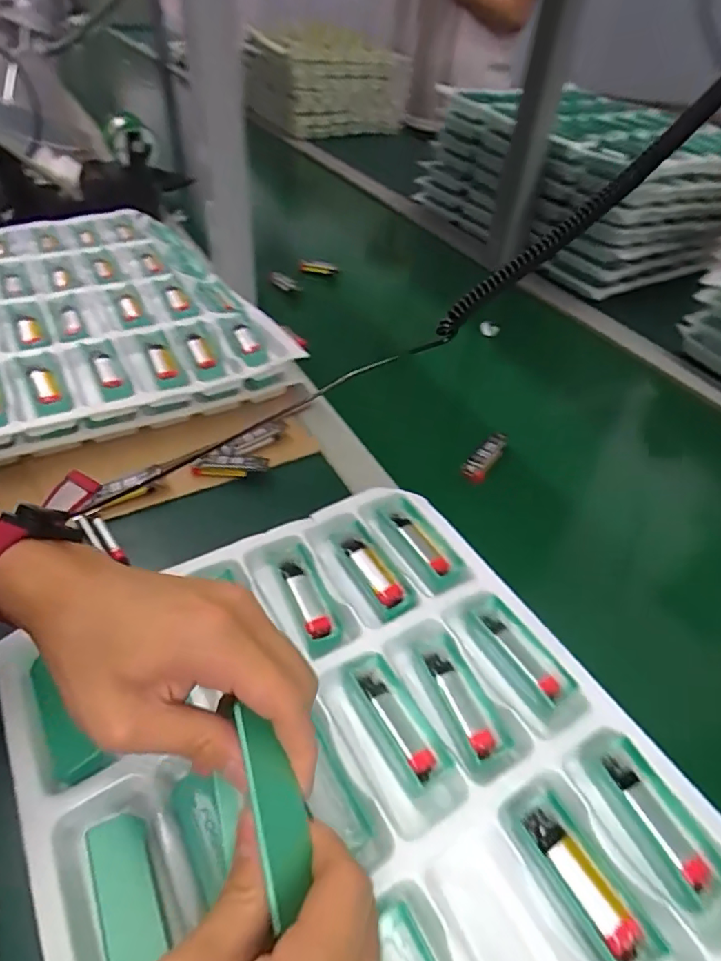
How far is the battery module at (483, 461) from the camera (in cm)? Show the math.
Endpoints: (501, 433), (467, 480)
True size ≈ 5.6 cm
Apparent size = sqrt((501 - 467)^2 + (480 - 433)^2) = 58 px
Focal length ≈ 540 px
Depth = focal length * true size / apparent size = 540 * 5.6 / 58 = 52.1 cm
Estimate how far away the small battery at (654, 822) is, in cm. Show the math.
Endpoints: (610, 756), (709, 888)
True size ≈ 9.1 cm
Apparent size = sqrt((709 - 610)^2 + (888 - 756)^2) = 165 px
Depth = focal length * true size / apparent size = 540 * 9.1 / 165 = 29.8 cm
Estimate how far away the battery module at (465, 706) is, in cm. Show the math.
Endpoints: (431, 653), (490, 756)
True size ≈ 7.4 cm
Apparent size = sqrt((490 - 431)^2 + (756 - 653)^2) = 119 px
Depth = focal length * true size / apparent size = 540 * 7.4 / 119 = 33.6 cm
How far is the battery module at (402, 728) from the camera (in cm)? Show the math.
Endpoints: (366, 673), (431, 775)
True size ≈ 7.3 cm
Apparent size = sqrt((431 - 366)^2 + (775 - 673)^2) = 121 px
Depth = focal length * true size / apparent size = 540 * 7.3 / 121 = 32.6 cm
